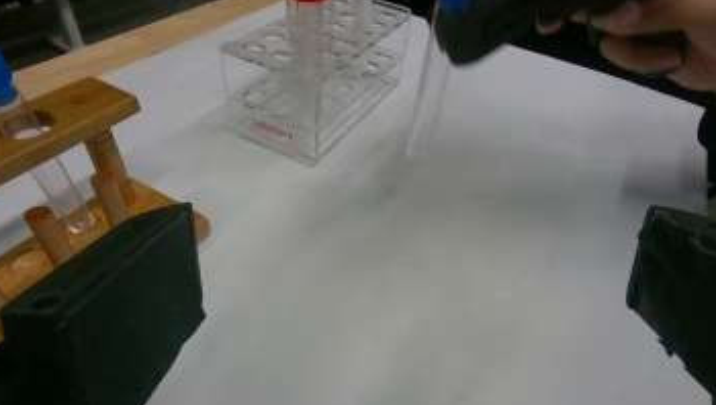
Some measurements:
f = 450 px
[INFO] the wooden rack at pixel [29, 129] depth (millimeters): 203
[INFO] estimated depth of point [608, 136] (millimeters): 399
[INFO] true distance the wooden rack at pixel [29, 129] to the held tube at pixel [428, 91] (millimeters): 186
